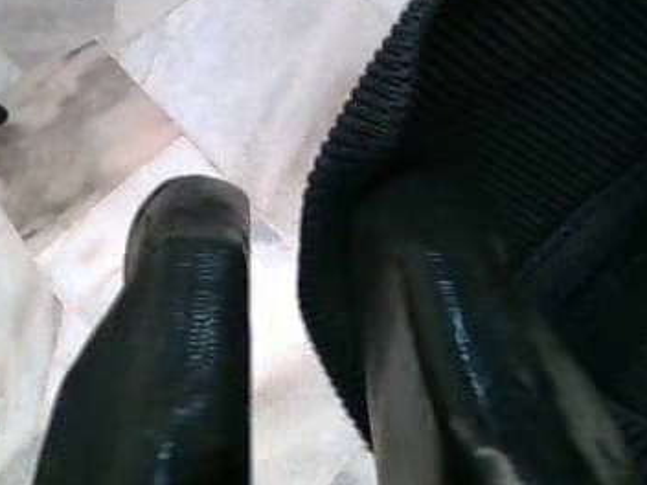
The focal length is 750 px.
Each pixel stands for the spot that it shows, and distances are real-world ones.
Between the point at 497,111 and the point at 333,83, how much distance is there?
0.856m

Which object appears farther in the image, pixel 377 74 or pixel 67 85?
pixel 67 85

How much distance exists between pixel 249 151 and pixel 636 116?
33.89 inches

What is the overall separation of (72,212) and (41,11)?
39.5 cm

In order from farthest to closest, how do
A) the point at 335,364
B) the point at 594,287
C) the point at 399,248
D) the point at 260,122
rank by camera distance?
the point at 260,122 → the point at 594,287 → the point at 335,364 → the point at 399,248

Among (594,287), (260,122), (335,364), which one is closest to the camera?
(335,364)

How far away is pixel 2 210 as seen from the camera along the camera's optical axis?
110.0 cm

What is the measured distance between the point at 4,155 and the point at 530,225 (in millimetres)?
1157

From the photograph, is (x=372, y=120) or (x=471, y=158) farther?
(x=471, y=158)

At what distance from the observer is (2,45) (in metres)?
1.204

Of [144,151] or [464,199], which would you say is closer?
[464,199]

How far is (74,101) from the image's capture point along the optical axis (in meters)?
1.101

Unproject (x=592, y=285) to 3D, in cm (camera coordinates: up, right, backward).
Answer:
(-0.7, 4.4, -12.9)

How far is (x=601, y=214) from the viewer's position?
12.0 centimetres

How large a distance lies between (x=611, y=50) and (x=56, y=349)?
98.6cm

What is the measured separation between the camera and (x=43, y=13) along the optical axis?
1.186 meters

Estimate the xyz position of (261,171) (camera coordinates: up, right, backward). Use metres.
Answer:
(0.091, -0.079, -0.942)

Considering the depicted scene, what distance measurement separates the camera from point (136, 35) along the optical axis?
1.088m

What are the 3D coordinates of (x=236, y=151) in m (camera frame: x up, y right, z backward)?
(0.120, -0.115, -0.965)

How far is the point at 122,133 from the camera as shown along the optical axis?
3.433 feet

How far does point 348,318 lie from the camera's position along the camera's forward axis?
0.293 feet

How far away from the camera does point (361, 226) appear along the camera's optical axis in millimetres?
82

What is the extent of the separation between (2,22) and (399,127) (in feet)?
4.346
